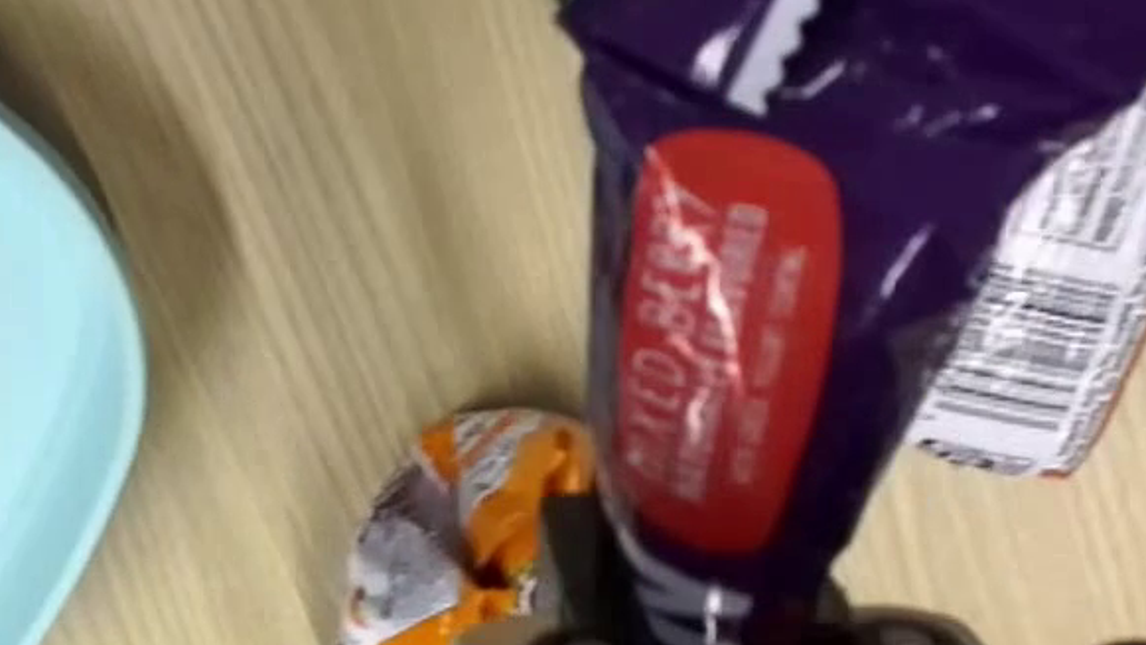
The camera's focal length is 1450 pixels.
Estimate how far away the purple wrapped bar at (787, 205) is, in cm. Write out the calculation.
Actual span ≈ 3.6 cm
Opposite edges: (583, 88), (965, 307)
Span in the image = sqrt((965 - 583)^2 + (307 - 88)^2) = 440 px
Distance from the camera = focal length * actual span / span in the image = 1450 * 3.6 / 440 = 11.9 cm
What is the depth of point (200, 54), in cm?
28.8
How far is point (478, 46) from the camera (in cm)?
28.1
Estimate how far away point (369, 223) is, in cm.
30.1
